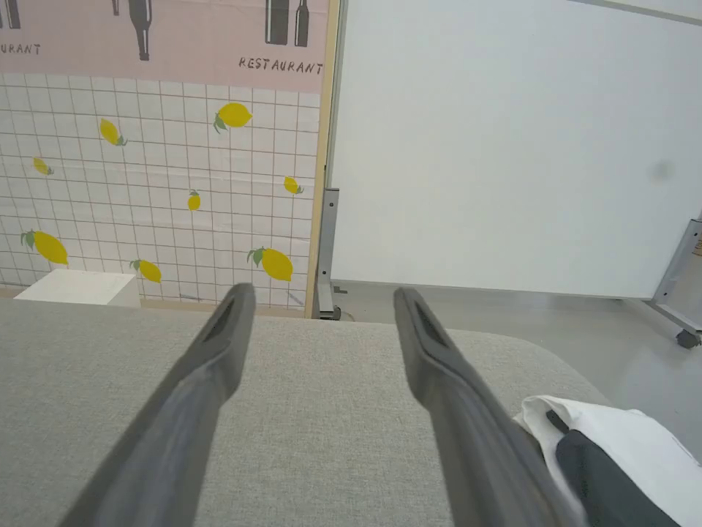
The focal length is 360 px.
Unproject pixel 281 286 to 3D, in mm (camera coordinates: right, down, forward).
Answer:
(-185, 63, 955)

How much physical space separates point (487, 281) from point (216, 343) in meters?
1.222

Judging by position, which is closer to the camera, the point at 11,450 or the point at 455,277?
the point at 11,450

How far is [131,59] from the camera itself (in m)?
0.702

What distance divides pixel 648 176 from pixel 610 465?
45.70 inches

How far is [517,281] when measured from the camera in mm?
1220

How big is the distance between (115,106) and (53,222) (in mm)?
351

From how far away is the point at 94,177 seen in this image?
0.792 metres

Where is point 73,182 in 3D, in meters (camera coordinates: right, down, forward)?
(-0.668, -0.196, 0.791)

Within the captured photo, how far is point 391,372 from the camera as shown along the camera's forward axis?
1.200ft

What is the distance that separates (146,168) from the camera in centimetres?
79.5

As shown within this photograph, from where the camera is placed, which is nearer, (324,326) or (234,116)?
(324,326)

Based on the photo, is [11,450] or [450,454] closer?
[450,454]

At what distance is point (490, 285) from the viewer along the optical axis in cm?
122.0

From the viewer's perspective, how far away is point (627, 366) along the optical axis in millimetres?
1066

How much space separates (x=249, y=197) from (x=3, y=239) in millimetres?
676

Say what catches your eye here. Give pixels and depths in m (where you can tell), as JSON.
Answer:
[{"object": "garment", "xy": [633, 453]}, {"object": "white board", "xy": [539, 146], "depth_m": 1.040}]

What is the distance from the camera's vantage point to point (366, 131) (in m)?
0.981
